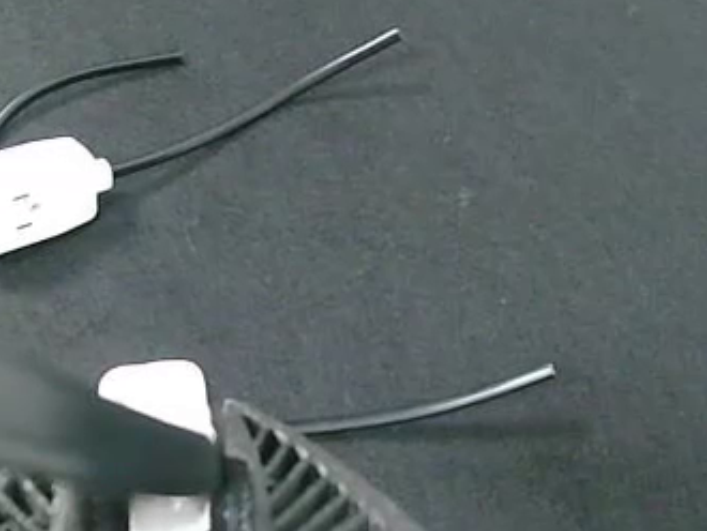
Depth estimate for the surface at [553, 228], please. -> roughly 34.4 centimeters
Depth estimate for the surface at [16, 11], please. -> roughly 37.5 centimeters
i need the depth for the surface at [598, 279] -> roughly 33.5 centimeters
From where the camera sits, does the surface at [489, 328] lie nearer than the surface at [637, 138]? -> yes
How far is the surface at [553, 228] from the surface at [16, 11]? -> roughly 22.2 centimeters
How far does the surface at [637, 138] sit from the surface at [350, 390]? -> roughly 14.9 centimeters
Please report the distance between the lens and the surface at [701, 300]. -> roughly 33.4 centimeters
